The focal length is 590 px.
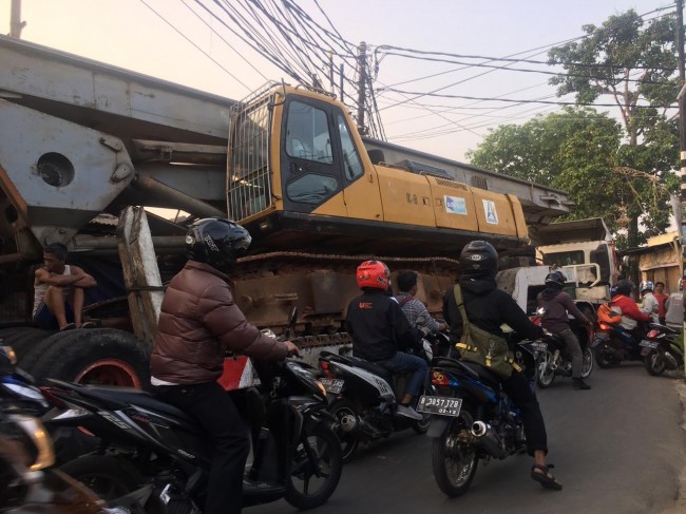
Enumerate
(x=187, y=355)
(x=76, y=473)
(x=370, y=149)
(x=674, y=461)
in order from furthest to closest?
1. (x=370, y=149)
2. (x=674, y=461)
3. (x=187, y=355)
4. (x=76, y=473)

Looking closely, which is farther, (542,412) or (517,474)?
(542,412)

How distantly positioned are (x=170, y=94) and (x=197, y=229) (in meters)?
3.98

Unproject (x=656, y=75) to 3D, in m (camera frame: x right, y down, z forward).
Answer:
(12.05, -6.97, 22.59)

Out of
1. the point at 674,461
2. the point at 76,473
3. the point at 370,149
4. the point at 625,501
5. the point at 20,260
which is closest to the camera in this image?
the point at 76,473

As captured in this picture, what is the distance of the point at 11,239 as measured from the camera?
639 centimetres

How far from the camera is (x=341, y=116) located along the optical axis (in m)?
7.55

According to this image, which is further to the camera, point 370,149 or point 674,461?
point 370,149

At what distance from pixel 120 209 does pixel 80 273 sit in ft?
4.49

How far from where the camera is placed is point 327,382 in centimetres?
485

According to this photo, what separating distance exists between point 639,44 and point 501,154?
7.35 metres

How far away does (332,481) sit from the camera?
4.19m

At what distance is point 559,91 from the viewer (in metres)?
24.4

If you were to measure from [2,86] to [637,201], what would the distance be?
2120cm

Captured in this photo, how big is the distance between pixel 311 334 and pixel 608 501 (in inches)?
166

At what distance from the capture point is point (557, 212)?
14586 mm

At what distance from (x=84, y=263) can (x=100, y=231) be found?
0.61 metres

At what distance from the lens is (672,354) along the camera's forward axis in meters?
9.54

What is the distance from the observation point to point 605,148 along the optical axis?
22.0 m

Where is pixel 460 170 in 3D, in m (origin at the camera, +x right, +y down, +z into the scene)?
(2.22, -1.63, 11.12)

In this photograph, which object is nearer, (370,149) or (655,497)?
(655,497)

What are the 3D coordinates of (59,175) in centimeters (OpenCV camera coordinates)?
(-272, -78, 564)

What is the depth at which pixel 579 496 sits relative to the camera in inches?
164
